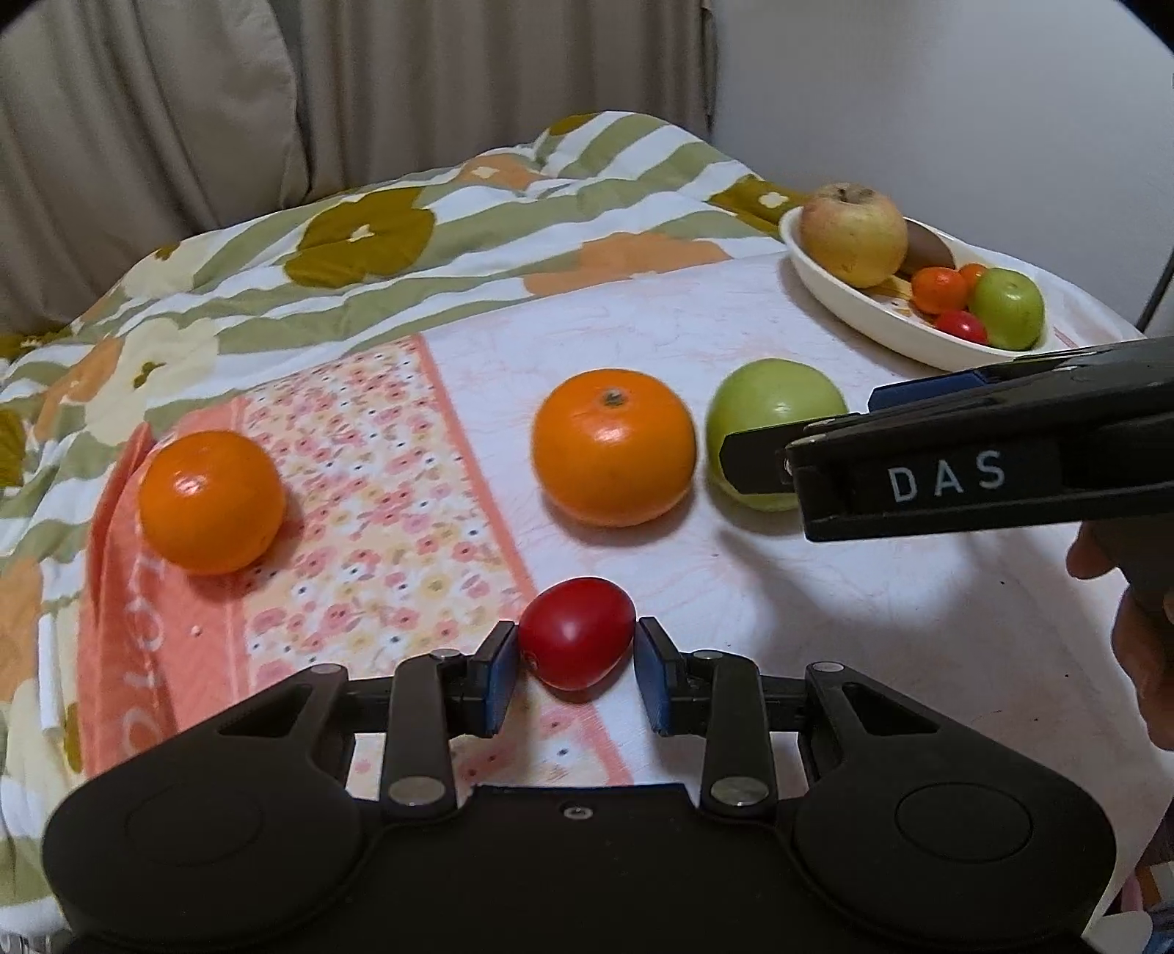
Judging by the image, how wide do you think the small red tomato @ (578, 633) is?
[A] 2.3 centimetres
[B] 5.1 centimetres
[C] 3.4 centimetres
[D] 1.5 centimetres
[C]

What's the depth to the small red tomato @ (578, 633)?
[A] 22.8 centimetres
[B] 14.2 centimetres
[B]

